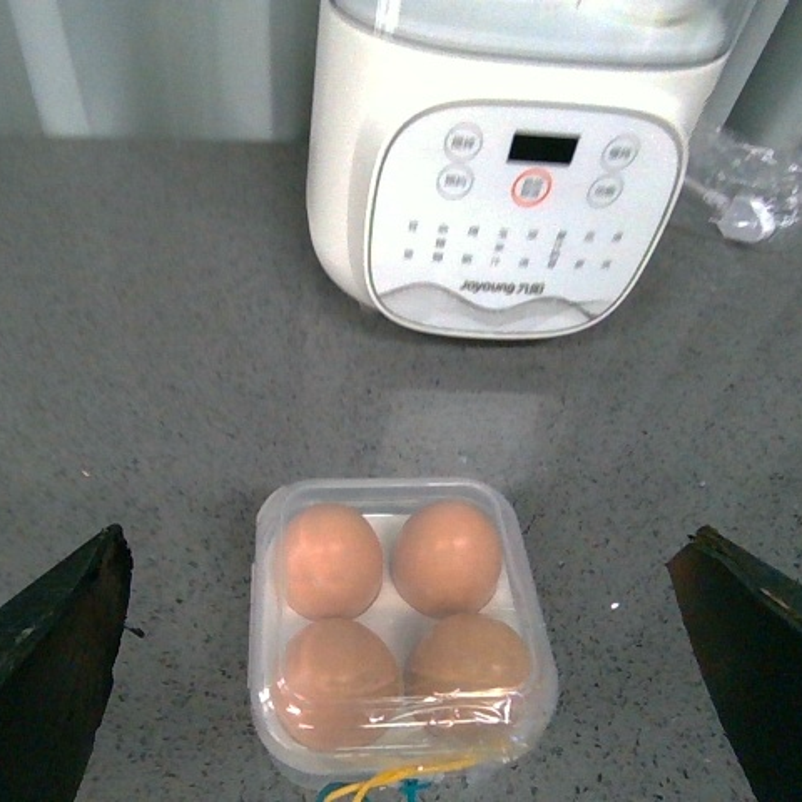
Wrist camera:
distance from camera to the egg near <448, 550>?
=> 239 mm
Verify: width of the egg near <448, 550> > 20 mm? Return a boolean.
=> True
